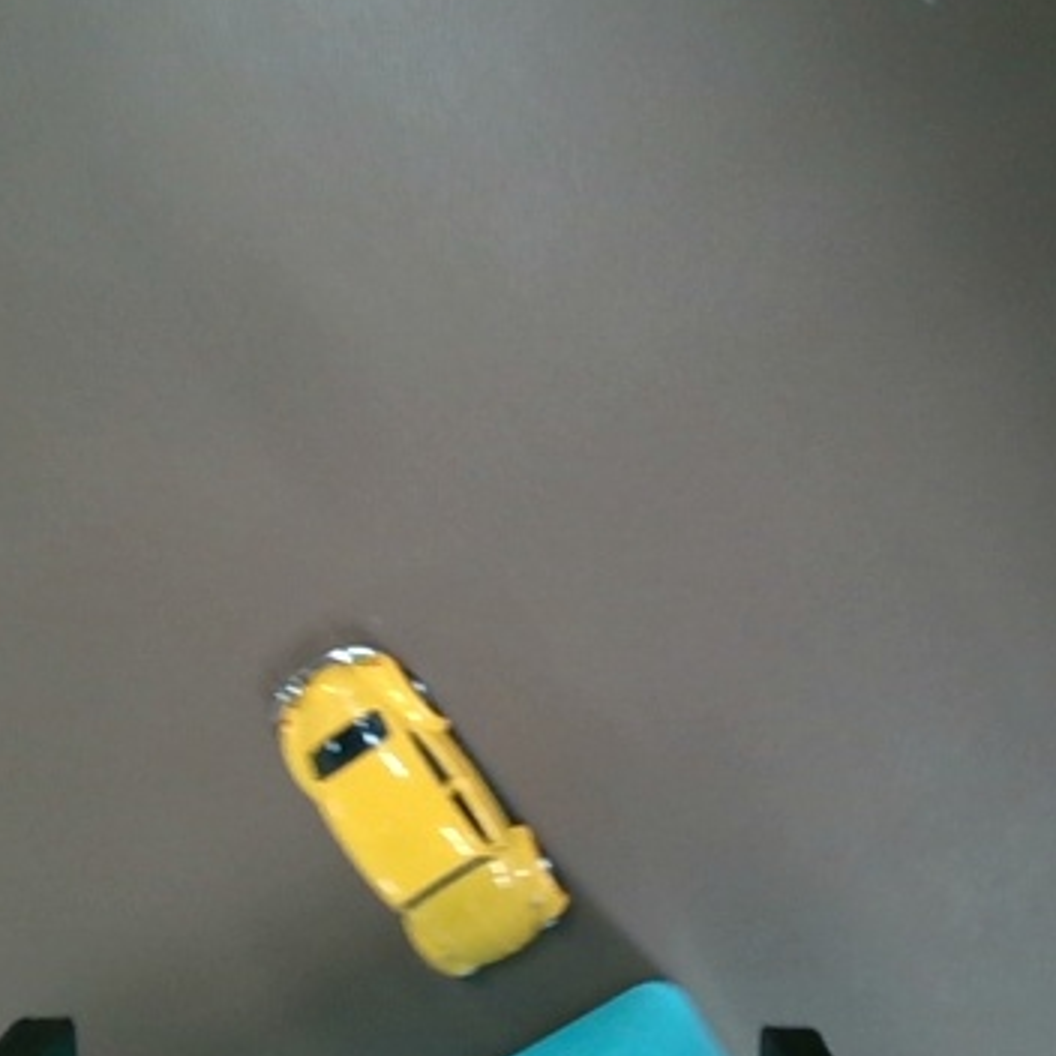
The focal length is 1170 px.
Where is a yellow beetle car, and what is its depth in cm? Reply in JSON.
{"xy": [460, 871], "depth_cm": 33.9}
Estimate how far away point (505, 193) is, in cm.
33.9
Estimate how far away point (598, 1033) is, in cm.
35.1
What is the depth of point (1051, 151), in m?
0.334
